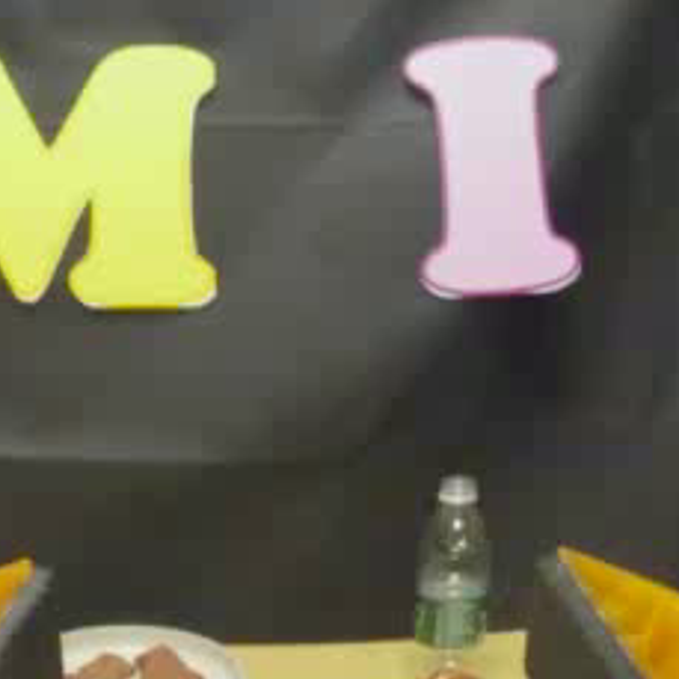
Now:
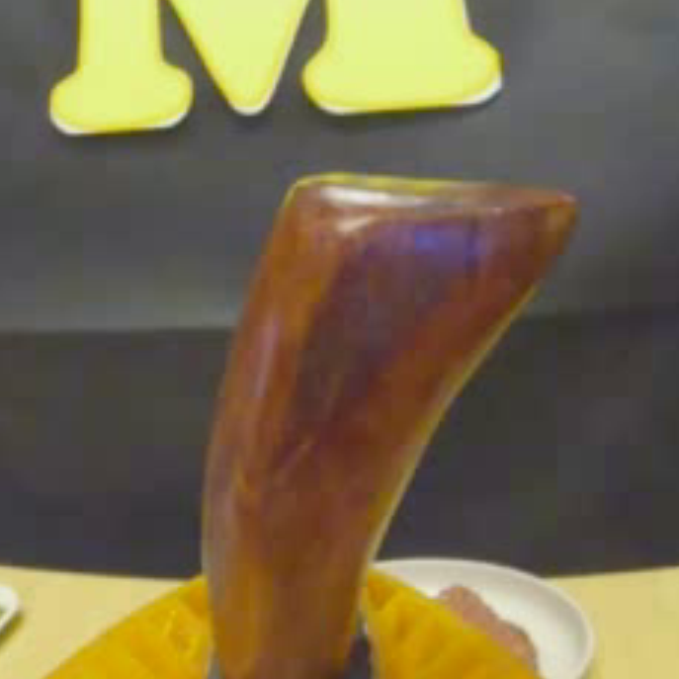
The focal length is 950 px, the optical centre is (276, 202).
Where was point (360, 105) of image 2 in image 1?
[109, 302]
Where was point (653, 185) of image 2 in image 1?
[321, 369]
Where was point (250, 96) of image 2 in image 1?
[29, 289]
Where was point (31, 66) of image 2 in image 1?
out of view
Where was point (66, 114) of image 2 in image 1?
out of view
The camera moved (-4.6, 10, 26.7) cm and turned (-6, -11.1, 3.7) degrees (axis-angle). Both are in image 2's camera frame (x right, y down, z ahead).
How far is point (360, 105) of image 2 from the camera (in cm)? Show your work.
In image 1: (109, 302)
Lens distortion: too large to triangulate
Estimated depth: about 73.9 cm
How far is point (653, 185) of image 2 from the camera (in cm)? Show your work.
In image 1: (321, 369)
Lens distortion: too large to triangulate
Estimated depth: about 68.6 cm
